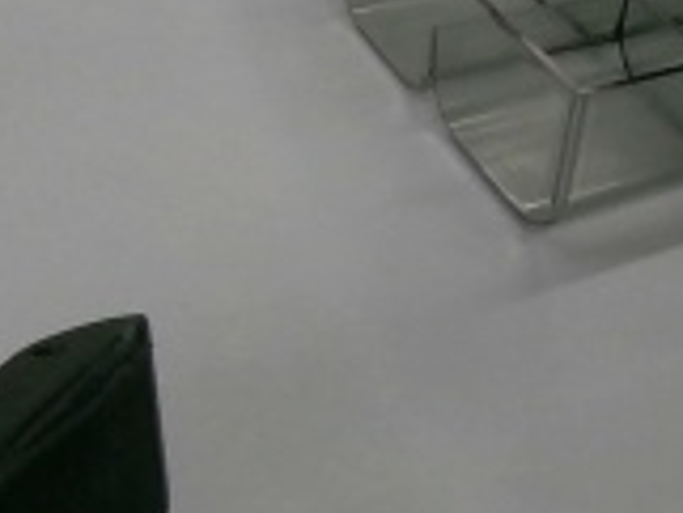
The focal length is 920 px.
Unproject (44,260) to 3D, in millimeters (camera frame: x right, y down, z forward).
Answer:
(-62, 1, 207)

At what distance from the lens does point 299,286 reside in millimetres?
201

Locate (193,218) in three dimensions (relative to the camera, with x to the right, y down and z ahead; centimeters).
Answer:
(-3.3, -0.8, 21.6)

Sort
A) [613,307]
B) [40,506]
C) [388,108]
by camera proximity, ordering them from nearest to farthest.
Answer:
[40,506], [613,307], [388,108]

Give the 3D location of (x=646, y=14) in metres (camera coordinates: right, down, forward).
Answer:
(0.087, -0.069, 0.255)

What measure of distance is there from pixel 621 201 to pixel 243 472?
0.376 feet

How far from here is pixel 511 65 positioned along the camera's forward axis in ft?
0.67

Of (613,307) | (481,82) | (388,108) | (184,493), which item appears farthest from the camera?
(388,108)

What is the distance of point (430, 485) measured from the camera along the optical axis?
0.16 metres

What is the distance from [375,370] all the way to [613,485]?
5.1cm

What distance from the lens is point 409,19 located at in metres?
0.24

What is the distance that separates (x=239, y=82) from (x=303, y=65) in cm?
1.9

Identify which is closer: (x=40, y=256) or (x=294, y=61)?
(x=40, y=256)

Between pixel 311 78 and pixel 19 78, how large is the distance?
0.08m

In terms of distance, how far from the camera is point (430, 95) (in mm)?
252

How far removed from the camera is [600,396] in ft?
0.58

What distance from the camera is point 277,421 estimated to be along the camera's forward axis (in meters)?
0.17

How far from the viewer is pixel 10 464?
0.217 ft

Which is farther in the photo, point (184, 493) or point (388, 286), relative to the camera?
point (388, 286)

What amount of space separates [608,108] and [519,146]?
3.0 cm

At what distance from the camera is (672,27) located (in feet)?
0.86

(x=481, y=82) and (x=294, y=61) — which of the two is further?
(x=294, y=61)
